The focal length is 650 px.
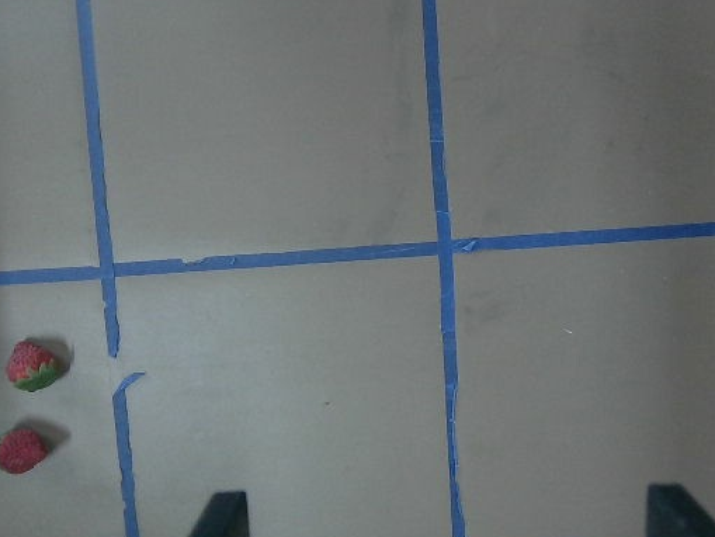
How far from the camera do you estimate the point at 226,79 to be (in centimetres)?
46.4

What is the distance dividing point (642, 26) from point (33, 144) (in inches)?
17.28

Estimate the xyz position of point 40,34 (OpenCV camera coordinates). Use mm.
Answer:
(-221, -163, 466)

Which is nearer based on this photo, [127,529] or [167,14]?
[167,14]

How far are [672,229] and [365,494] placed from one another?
0.975 ft

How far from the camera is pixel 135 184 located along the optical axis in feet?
1.55

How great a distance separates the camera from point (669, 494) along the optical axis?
134mm

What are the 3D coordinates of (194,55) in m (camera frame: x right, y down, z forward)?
(-0.114, -0.149, 0.464)

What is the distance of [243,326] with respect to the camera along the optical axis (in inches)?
18.86

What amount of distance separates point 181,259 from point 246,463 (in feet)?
0.52

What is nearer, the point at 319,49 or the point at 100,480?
the point at 319,49

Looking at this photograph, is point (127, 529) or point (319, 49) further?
point (127, 529)

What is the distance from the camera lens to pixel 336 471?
0.48 meters

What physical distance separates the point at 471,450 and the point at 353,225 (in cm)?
18.8

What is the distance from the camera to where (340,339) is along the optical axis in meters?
0.48

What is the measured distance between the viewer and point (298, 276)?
18.68 inches

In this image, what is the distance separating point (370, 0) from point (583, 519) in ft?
1.34

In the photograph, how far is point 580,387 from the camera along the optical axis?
0.47 meters

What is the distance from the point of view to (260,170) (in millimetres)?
469

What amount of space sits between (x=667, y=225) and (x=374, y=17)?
258 mm

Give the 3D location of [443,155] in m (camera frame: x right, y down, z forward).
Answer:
(0.061, -0.081, 0.463)
